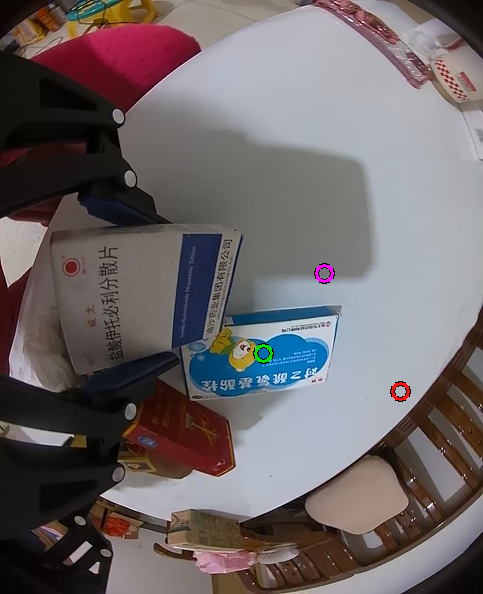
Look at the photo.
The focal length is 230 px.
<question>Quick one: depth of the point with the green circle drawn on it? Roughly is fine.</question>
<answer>Depth: 15 centimetres.</answer>
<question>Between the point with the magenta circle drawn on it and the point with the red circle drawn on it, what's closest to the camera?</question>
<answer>That would be the point with the magenta circle drawn on it.</answer>
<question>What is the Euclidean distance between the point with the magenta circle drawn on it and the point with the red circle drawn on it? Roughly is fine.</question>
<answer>The distance is about 21 centimetres.</answer>
